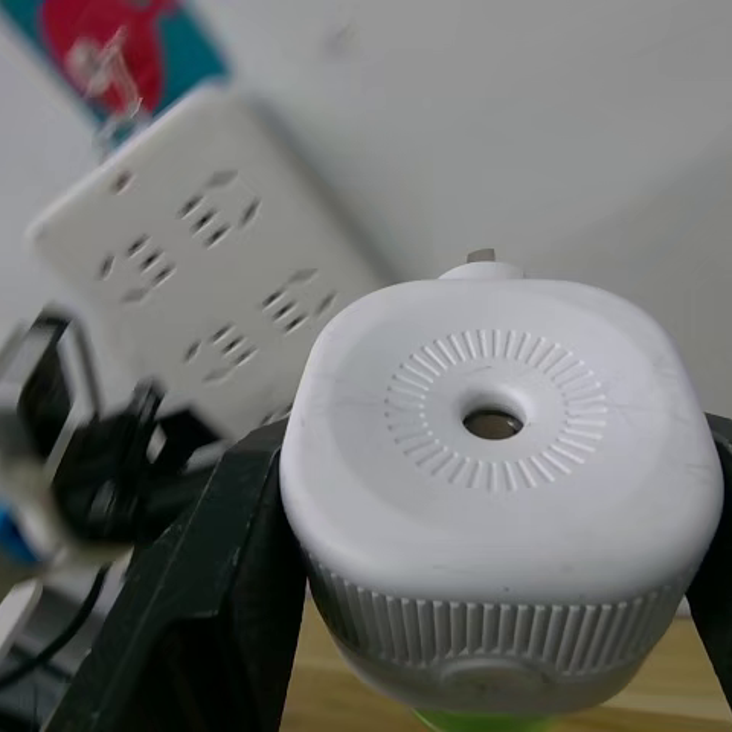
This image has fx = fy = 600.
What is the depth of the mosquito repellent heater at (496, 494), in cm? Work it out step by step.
Physical span ≈ 5.0 cm
Edges: (305, 552), (708, 431)
Span in pixels = sqrt((708 - 305)^2 + (552 - 431)^2) = 421 px
Distance = focal length * physical span / span in pixels = 600 * 5.0 / 421 = 7.1 cm
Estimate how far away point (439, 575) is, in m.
0.062
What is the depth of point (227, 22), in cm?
19.8
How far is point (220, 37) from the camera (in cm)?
20.2
